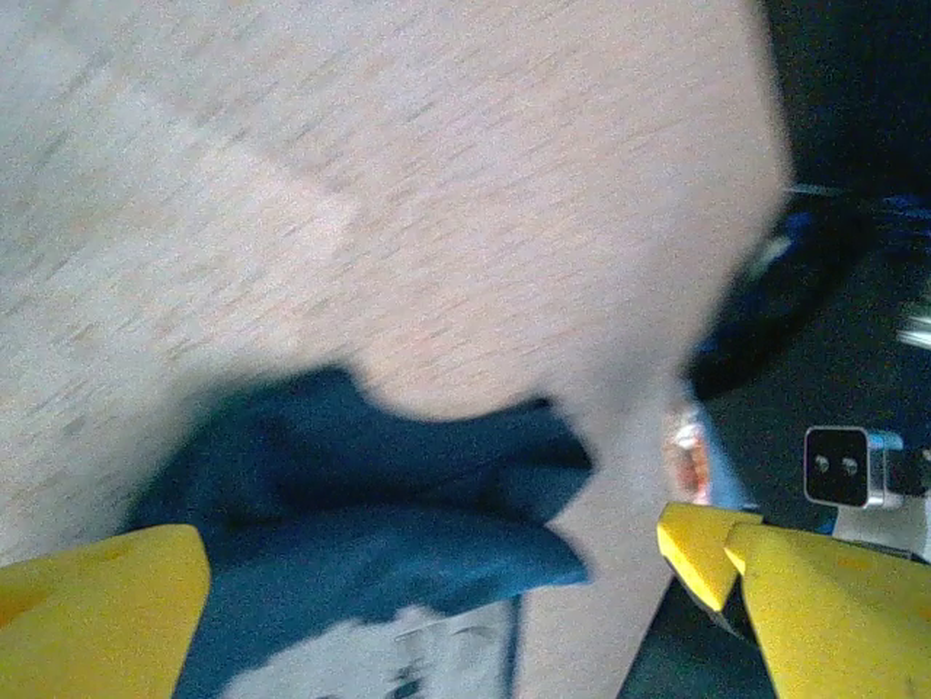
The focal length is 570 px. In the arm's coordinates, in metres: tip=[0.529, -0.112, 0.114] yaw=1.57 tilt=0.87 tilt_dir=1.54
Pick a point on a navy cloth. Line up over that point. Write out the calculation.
Navy cloth: pixel (338, 508)
Going straight down, the gripper lands at: (192, 364)
Gap right in the image ≈ 0.024 m
Gap up in the image ≈ -0.056 m
Image right, in the arm's axes = (cos(yaw), sin(yaw)) = (cos(1.57), sin(1.57)) = (0.001, 1.000)
Image up, in the arm's axes = (-sin(yaw), cos(yaw)) = (-1.000, 0.001)
Move = gap right × image right + gap up × image up = 0.024 × (0.001, 1.000) + (-0.056) × (-1.000, 0.001) = (0.056, 0.024) m
Goal = tip + move = (0.529, -0.112) + (0.056, 0.024) = (0.585, -0.088) m
Length of the move = √(0.056² + 0.024²) = 0.061 m
Lined up to begin with (within 0.02 m)? 0.061 ≥ 0.02, so no
